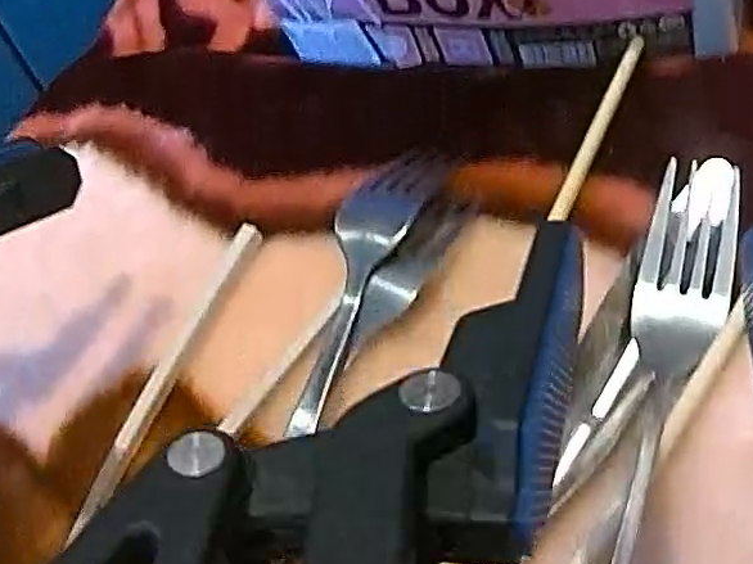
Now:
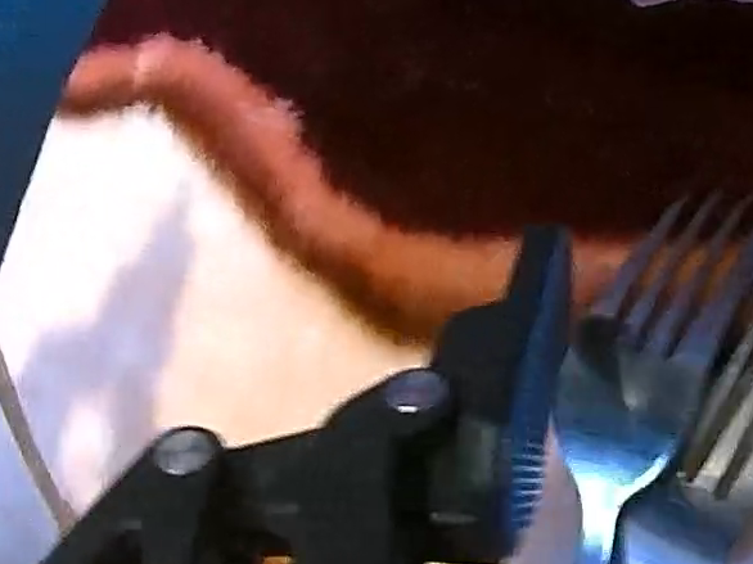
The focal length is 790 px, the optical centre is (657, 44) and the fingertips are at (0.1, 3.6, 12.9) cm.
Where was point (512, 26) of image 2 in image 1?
[330, 89]
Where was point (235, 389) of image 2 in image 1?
[130, 284]
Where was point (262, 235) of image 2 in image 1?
[162, 196]
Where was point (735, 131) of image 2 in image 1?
[442, 120]
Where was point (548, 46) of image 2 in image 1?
[349, 97]
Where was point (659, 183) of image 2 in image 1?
[403, 146]
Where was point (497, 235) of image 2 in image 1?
[310, 173]
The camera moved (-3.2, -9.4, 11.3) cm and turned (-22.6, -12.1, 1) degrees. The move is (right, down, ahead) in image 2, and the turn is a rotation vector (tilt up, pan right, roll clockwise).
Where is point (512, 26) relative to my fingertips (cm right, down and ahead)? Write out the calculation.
In image 1: (330, 89)
Lens distortion: large, but it has little effect on this depth
Without the rotation = (330, 89) rotated by (22.6, 12.1, -1) degrees = (500, -223)
Shift in y = -223 - 26 = -249 px
Pixels from centre = -223 - 44 = -267 px
Depth = (focal length * move down - pixels from centre * move ahead) / shift = (790 * (-9.4) - (-267) * 11.3) / (-249) = (-7426 - (-3017.1)) / (-249) = -4408.9 / (-249) = 17.7 cm
Right of the camera = (x - centre x) * depth / focal length = (512 - 657) * 17.7 / 790 = -3.2 cm
Down from the camera = (y - centre y) * depth / focal length = (26 - 44) * 17.7 / 790 = -0.4 cm
From the fingertips = (right, down, depth) - fingertips = (-3.2, -0.4, 17.7) - (0.1, 3.6, 12.9) = (-3.3, -4.0, 4.8) cm
Between the fingers? no
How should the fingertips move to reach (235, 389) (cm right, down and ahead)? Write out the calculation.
In image 1: (130, 284)
Lens distortion: large, but it has little effect on this depth
Without the rotation = (130, 284) rotated by (22.6, 12.1, -1) degrees = (360, -37)
Shift in y = -37 - 389 = -426 px
Pixels from centre = -37 - 44 = -81 px
Depth = (focal length * move down - pixels from centre * move ahead) / shift = (790 * (-9.4) - (-81) * 11.3) / (-426) = (-7426 - (-915.3)) / (-426) = -6510.7 / (-426) = 15.3 cm
Right of the camera ~ -9.9 cm
Down from the camera ~ 8.1 cm
From the fingertips = (right, down, depth) - fingertips = (-9.9, 8.1, 15.3) - (0.1, 3.6, 12.9) = (-10.0, 4.5, 2.4) cm
Between the fingers? no
